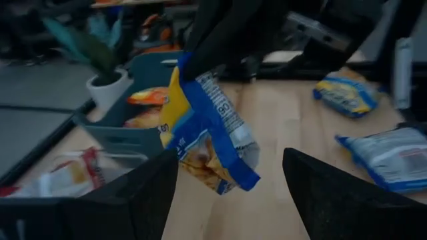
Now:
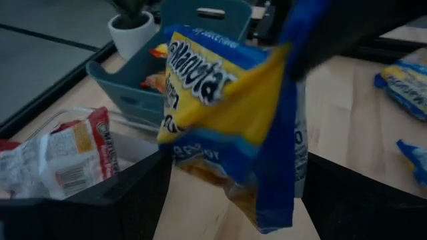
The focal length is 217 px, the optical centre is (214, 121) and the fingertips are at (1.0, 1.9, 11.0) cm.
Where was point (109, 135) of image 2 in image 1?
[98, 168]
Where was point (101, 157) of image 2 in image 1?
[94, 185]
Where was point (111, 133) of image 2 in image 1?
[99, 167]
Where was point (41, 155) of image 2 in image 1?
[44, 188]
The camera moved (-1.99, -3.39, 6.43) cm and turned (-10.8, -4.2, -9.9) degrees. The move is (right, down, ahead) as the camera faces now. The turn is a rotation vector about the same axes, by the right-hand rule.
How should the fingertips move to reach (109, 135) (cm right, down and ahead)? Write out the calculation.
Match in image 1: (98, 168)
Lens distortion: small
Corrected for the turn = (98, 168) rotated by (10.8, 4.2, 9.9) degrees = (117, 108)
Shift in y = 108 - 135 = -27 px
Pixels from centre = 108 - 121 = -13 px
Depth = (focal length · move down - pixels from centre · move ahead) / shift = (217 · (-3.39) - (-13) · 6.43) / (-27) = (-735.63 - (-83.59)) / (-27) = -652.04 / (-27) = 24.1 cm
Right of the camera = (x - centre x) · depth / focal length = (109 - 214) · 24.1 / 217 = -11.7 cm
Down from the camera = (y - centre y) · depth / focal length = (135 - 121) · 24.1 / 217 = 1.6 cm
From the fingertips = (right, down, depth) - fingertips = (-11.7, 1.6, 24.1) - (1.0, 1.9, 11.0) = (-12.7, -0.3, 13.1) cm
Between the fingers? no
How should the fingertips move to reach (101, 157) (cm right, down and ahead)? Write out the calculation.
Match in image 1: (94, 185)
Lens distortion: small
Corrected for the turn = (94, 185) rotated by (10.8, 4.2, 9.9) degrees = (112, 122)
Shift in y = 122 - 157 = -35 px
Pixels from centre = 122 - 121 = 1 px
Depth = (focal length · move down - pixels from centre · move ahead) / shift = (217 · (-3.39) - 1 · 6.43) / (-35) = (-735.63 - 6.43) / (-35) = -742.06 / (-35) = 21.2 cm
Right of the camera ≈ -11.2 cm
Down from the camera ≈ 3.5 cm
From the fingertips = (right, down, depth) - fingertips = (-11.2, 3.5, 21.2) - (1.0, 1.9, 11.0) = (-12.2, 1.6, 10.2) cm
Between the fingers? no
